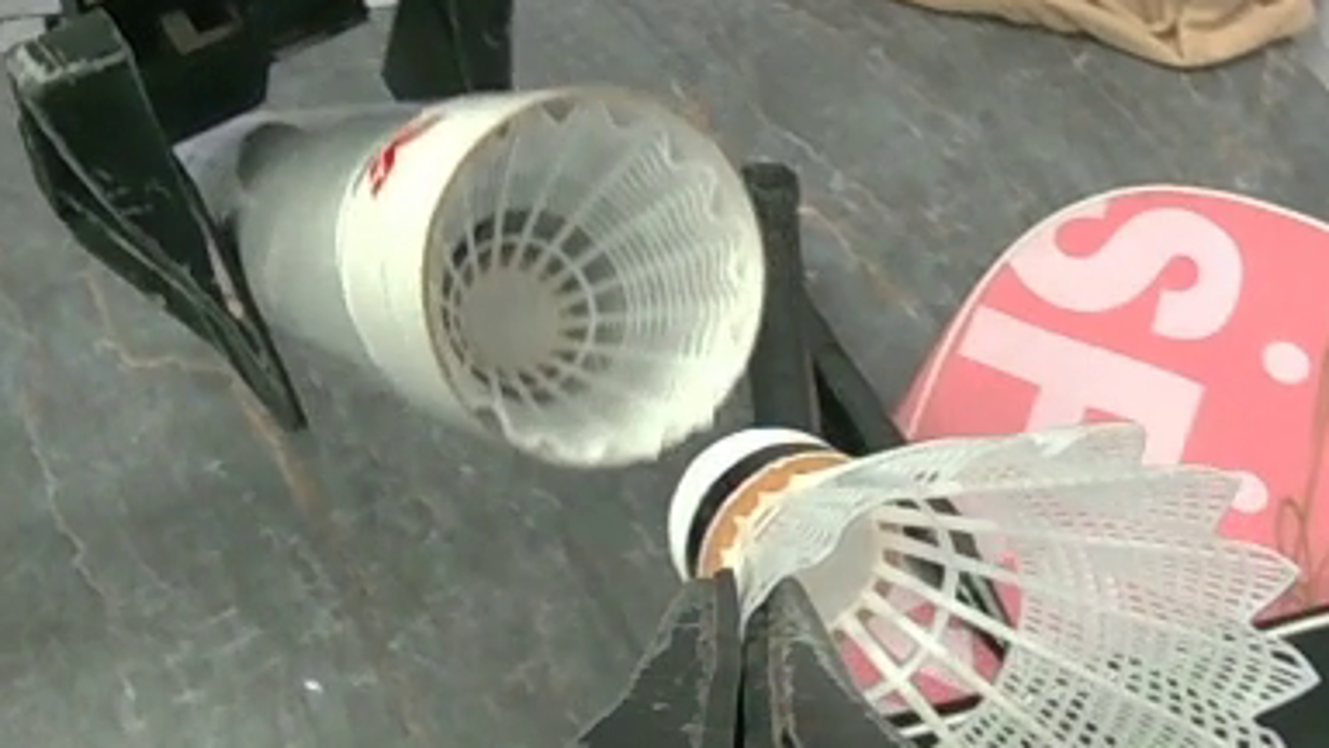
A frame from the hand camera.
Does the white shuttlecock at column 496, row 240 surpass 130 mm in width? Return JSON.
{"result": false}

